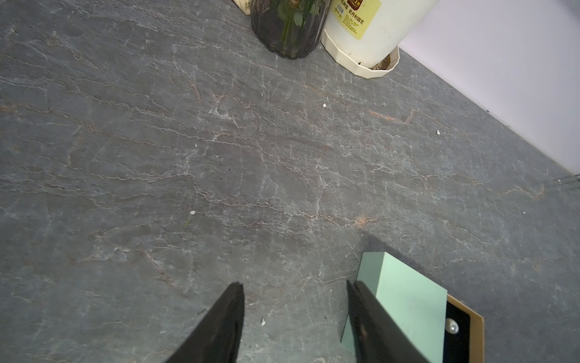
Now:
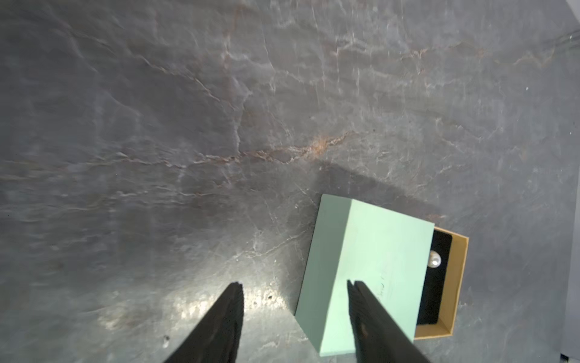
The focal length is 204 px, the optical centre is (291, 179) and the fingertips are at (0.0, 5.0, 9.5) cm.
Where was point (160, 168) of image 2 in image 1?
[280, 214]
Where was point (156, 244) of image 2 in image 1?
[271, 254]
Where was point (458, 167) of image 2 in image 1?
[469, 262]
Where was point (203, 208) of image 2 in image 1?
[296, 241]
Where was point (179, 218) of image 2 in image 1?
[284, 243]
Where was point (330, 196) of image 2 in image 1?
[368, 253]
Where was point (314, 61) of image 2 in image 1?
[360, 174]
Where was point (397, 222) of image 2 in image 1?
[416, 277]
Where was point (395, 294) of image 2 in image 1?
[418, 337]
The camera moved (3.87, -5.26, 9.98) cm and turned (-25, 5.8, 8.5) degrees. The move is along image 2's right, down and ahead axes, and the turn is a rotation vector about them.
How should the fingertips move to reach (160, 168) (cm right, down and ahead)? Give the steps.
Match in image 1: (280, 214)
Lens distortion: small
Corrected for the turn = (280, 214) rotated by (25, -5.8, -8.5) degrees = (257, 126)
Parallax in x = 257 - 160 = 97 px
Pixels from centre = 257 - 291 = -34 px
Depth = (focal length * move right - pixels from centre * move ahead) / parallax = (204 * 3.87 - (-34) * 9.98) / 97 = (789.48 - (-339.32)) / 97 = 1128.8 / 97 = 11.6 cm
Right of the camera = (x - centre x) * depth / focal length = (160 - 291) * 11.6 / 204 = -7.4 cm
Down from the camera = (y - centre y) * depth / focal length = (168 - 179) * 11.6 / 204 = -0.6 cm
Offset = (right, down, depth) - fingertips = (-7.4, -0.6, 11.6) - (0.0, 5.0, 9.5) = (-7.4, -5.6, 2.1) cm
Would closing now pinch that exact spot? no
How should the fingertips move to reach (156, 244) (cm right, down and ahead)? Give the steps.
Match in image 1: (271, 254)
Lens distortion: small
Corrected for the turn = (271, 254) rotated by (25, -5.8, -8.5) degrees = (256, 166)
Parallax in x = 256 - 156 = 100 px
Pixels from centre = 256 - 291 = -35 px
Depth = (focal length * move right - pixels from centre * move ahead) / parallax = (204 * 3.87 - (-35) * 9.98) / 100 = (789.48 - (-349.3)) / 100 = 1138.78 / 100 = 11.4 cm
Right of the camera: about -7.6 cm
Down from the camera: about 3.4 cm
Offset = (right, down, depth) - fingertips = (-7.6, 3.4, 11.4) - (0.0, 5.0, 9.5) = (-7.6, -1.6, 1.9) cm
Would closing now pinch that exact spot? no
